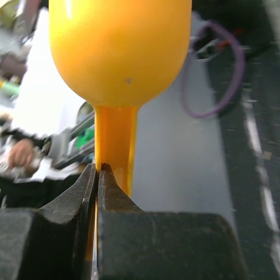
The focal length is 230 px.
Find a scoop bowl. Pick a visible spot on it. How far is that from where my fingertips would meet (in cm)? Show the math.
Where the fingertips would meet: pixel (99, 167), depth ≈ 14.9 cm
Scoop bowl: pixel (119, 46), depth ≈ 8.2 cm
Forward = object depth − fingertip depth = 8.2 − 14.9 = -6.7 cm
Right of the fingertips ≈ 0.9 cm
Down from the fingertips ≈ -5.1 cm
Total distance = √(forward² + right² + down²) = √((-6.7)² + 0.9² + (-5.1)²) = 8.5 cm
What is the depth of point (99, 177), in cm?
11.6
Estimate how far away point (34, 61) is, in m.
2.326
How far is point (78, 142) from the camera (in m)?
0.944
